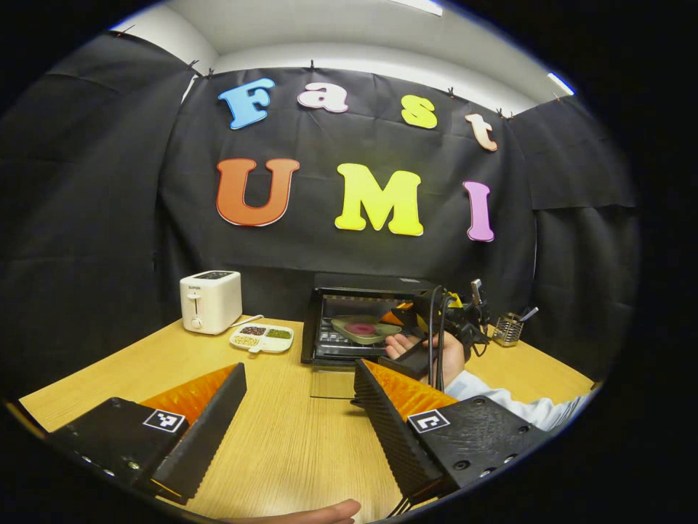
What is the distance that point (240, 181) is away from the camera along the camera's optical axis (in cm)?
71.9

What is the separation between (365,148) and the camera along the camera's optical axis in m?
0.814

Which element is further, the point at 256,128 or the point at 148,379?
the point at 256,128

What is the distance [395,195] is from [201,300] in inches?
29.39

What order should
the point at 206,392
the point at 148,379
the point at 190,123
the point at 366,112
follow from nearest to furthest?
the point at 206,392, the point at 148,379, the point at 190,123, the point at 366,112

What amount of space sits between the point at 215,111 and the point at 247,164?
36.9 cm

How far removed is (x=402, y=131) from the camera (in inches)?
32.73

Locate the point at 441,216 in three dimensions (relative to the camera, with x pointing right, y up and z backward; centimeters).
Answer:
(36.7, 19.7, -84.2)

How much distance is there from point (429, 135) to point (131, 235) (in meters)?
1.251

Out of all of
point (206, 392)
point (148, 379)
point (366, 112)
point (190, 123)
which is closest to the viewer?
point (206, 392)

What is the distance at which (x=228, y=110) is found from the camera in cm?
68.7

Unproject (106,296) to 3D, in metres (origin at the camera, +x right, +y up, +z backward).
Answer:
(-0.731, -0.120, -0.408)

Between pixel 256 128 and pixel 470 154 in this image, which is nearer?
pixel 256 128

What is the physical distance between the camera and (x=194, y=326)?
1.514 ft

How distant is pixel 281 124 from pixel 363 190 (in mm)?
454

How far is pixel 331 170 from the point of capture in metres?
0.794

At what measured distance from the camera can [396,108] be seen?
82.4cm

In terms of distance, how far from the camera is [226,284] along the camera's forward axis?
20.80 inches

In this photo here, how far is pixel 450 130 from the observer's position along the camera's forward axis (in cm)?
87.2

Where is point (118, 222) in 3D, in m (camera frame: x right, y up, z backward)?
(-0.695, 0.152, -0.437)

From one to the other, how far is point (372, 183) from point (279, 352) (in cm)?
70.2

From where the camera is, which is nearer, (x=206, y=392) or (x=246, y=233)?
(x=206, y=392)

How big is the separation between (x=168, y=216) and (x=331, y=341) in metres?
0.748
